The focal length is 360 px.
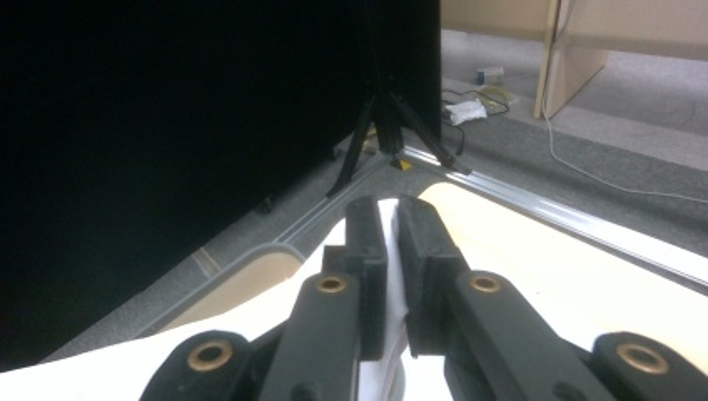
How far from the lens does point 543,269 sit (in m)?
0.390

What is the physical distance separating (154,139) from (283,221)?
0.587 meters

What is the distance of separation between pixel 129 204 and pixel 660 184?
1711 millimetres

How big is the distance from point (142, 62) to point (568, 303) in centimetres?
104.9

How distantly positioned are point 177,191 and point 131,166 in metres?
0.162

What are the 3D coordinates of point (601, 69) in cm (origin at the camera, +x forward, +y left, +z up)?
(178.6, -123.2, 65.0)

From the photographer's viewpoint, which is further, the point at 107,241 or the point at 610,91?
the point at 610,91

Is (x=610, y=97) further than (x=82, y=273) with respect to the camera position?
Yes

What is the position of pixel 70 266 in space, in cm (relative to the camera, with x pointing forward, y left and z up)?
(100.7, 79.0, -18.5)

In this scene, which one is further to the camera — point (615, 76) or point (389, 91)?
point (615, 76)

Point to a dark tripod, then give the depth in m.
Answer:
(379, 126), 1.530 m

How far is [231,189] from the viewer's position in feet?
4.186

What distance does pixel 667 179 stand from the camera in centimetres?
123.9

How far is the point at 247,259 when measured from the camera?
350 millimetres

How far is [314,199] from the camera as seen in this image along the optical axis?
1.528 m

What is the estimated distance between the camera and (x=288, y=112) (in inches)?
51.43

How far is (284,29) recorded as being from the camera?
1.153m

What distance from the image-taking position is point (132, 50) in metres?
0.901

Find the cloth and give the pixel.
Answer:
(389, 251)
